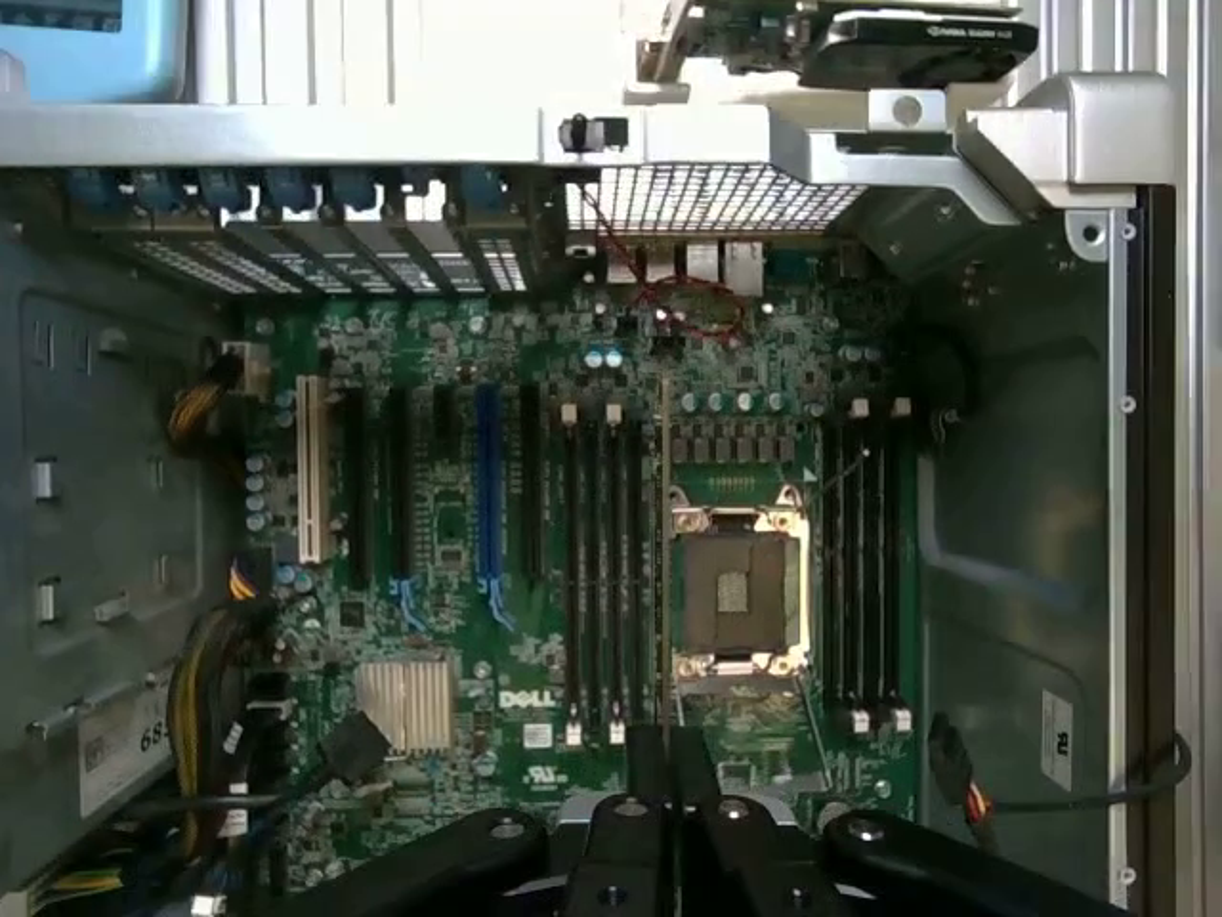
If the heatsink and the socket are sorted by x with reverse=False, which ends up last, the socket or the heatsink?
The socket

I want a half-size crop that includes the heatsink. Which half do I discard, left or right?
Right

